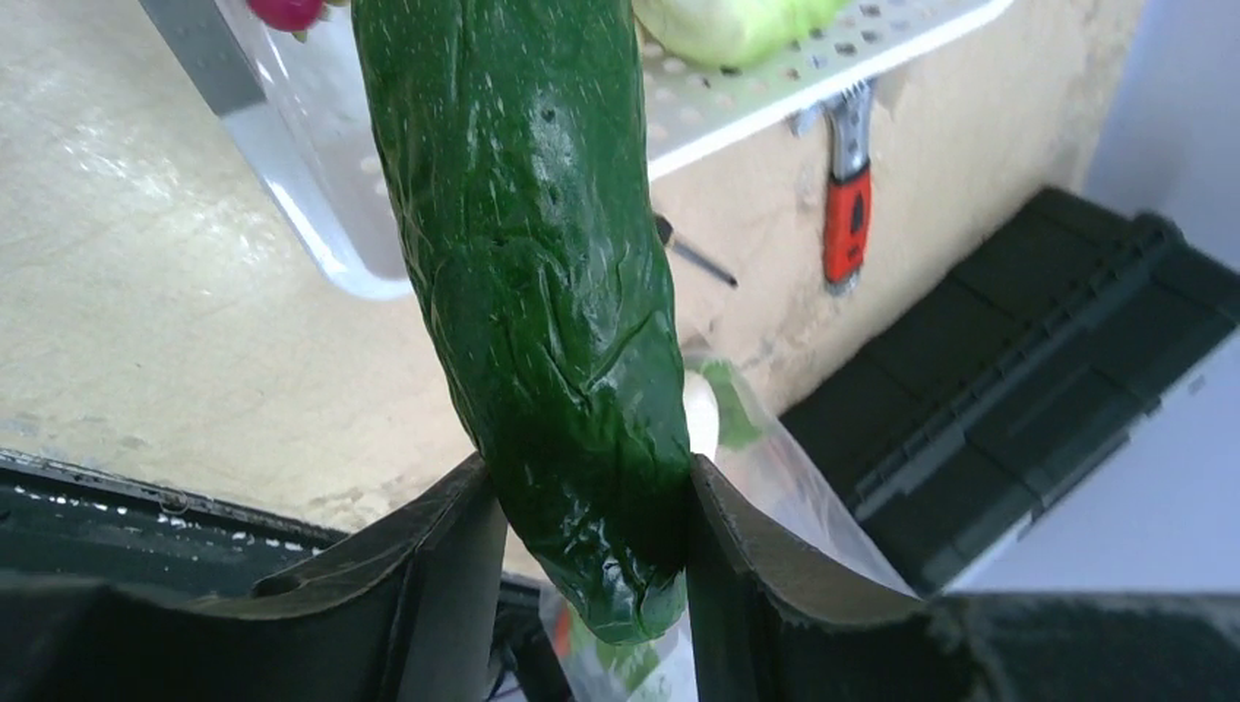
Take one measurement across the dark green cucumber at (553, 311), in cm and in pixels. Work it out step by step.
Real size ≈ 4.1 cm
Endpoints: (429, 333), (672, 291)
Apparent size = √((672 − 429)² + (333 − 291)²) = 247 px
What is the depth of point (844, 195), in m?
0.42
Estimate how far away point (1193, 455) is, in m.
0.71
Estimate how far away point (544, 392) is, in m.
0.10
